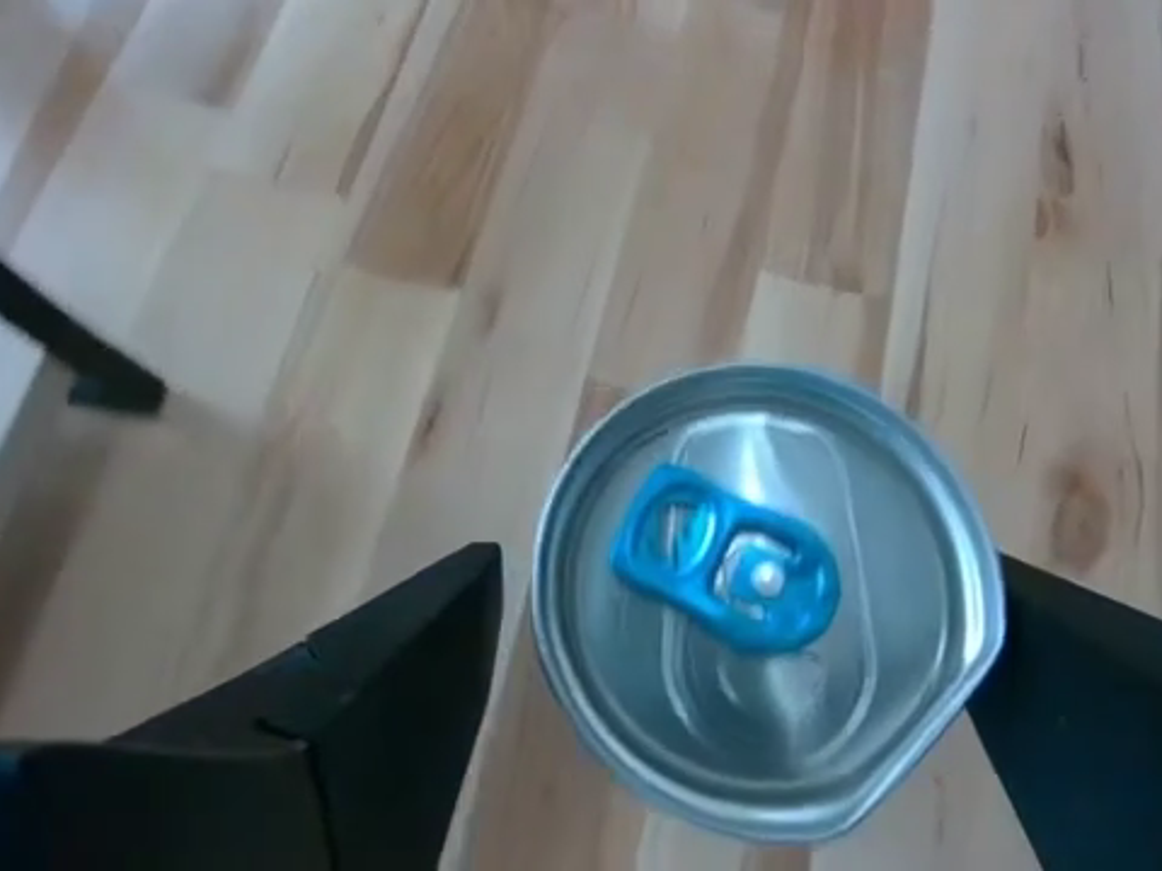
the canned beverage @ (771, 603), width 5.0 cm or so.
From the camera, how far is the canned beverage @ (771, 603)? Depth: 8.9 cm.
